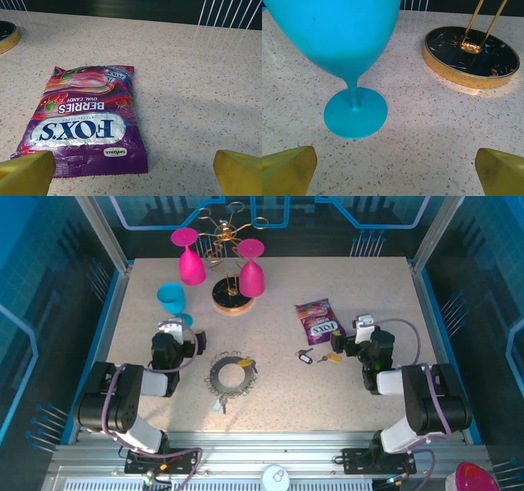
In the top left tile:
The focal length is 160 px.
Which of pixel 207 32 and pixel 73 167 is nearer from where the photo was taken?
pixel 73 167

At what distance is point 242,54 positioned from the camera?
30.5cm

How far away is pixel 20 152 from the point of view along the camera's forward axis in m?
0.158

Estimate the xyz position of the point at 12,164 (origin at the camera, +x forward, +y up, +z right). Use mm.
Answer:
(73, -30, -55)

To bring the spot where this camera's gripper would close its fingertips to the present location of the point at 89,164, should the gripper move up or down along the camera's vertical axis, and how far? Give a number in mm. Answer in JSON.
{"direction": "down", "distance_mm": 30}

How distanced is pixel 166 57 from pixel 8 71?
0.940ft

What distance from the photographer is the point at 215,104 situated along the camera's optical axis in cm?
22.2

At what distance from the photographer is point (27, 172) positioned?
72 millimetres

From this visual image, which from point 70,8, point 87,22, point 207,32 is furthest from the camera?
point 70,8

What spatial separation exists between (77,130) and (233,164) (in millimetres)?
138

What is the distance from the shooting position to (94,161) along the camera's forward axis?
15.9cm

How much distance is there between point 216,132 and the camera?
0.192 m

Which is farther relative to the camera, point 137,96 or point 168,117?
point 137,96

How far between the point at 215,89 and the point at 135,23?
269mm

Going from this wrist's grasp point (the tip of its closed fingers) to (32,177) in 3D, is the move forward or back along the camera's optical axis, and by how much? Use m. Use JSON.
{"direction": "back", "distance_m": 0.017}

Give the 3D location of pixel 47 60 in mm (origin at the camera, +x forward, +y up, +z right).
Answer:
(302, 75, -159)

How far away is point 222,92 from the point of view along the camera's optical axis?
0.779 feet

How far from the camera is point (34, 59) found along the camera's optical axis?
0.305m

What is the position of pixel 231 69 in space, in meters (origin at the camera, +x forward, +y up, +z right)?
(0.275, 0.053, 0.172)

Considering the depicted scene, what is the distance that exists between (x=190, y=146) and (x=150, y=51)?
207mm

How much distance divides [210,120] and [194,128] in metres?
0.027

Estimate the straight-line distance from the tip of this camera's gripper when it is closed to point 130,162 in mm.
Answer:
72

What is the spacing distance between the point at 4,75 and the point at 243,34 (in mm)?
499

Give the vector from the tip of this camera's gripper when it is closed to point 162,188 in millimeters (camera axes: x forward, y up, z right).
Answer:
(59, -50, 28)

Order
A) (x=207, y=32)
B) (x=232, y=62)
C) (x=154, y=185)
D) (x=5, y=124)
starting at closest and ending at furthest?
(x=154, y=185) → (x=5, y=124) → (x=232, y=62) → (x=207, y=32)

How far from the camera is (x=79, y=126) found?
0.167m

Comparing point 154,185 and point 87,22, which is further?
point 87,22
